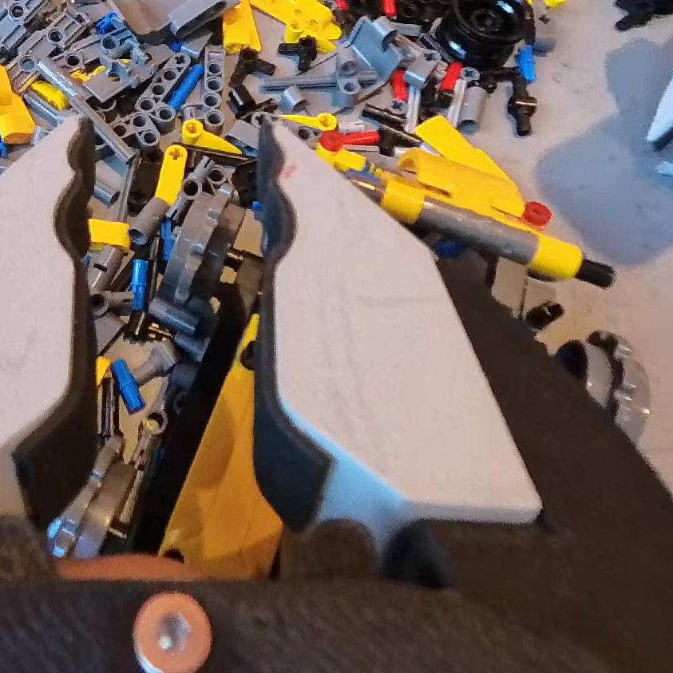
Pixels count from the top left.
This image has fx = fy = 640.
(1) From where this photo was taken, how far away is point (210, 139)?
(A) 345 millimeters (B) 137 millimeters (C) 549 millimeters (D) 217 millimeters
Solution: D
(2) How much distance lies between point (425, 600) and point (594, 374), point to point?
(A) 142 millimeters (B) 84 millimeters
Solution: A
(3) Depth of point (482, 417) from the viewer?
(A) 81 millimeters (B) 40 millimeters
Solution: A
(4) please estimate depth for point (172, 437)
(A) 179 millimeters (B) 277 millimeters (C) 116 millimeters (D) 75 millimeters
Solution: A
